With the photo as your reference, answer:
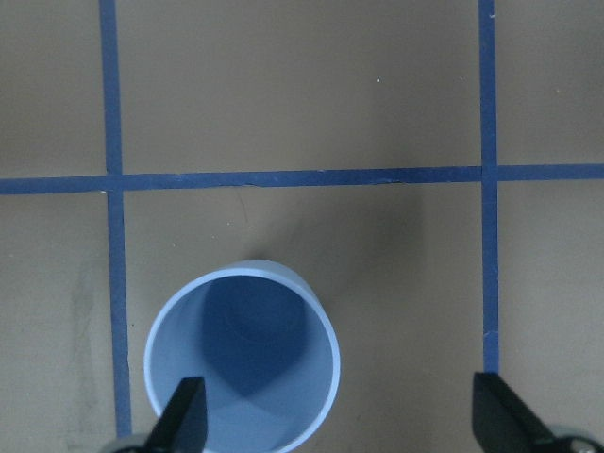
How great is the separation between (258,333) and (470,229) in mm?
148

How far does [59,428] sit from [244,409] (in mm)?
154

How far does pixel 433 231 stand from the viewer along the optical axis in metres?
0.275

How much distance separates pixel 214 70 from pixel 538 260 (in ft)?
0.768

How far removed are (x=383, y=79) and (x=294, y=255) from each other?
0.398 feet

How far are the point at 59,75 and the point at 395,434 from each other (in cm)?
30.8

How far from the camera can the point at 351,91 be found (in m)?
0.270

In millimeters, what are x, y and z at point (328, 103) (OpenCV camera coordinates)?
(15, -76, 270)

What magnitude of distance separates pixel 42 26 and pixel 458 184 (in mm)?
273

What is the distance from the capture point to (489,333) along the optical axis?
0.914 feet

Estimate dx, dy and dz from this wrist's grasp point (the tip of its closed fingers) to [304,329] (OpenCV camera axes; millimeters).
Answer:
(-12, 6, 109)

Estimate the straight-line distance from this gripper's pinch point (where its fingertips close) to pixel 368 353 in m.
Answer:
0.124

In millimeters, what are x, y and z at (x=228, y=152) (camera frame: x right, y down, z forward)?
(-46, -46, 272)

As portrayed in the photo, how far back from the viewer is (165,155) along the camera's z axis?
271 mm

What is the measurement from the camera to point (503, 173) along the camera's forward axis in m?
0.273

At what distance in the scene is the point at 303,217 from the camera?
10.78 inches

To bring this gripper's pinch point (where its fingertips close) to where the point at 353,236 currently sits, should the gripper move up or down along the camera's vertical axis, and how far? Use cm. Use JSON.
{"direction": "up", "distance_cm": 5.1}

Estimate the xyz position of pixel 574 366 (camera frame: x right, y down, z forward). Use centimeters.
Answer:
(17.3, 9.0, 28.0)

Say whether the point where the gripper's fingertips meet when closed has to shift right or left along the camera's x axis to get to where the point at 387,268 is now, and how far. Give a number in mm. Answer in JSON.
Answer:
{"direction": "right", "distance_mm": 41}

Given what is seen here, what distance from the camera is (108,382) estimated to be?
27.8 centimetres

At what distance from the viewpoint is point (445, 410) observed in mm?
281

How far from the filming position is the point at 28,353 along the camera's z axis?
0.908 ft
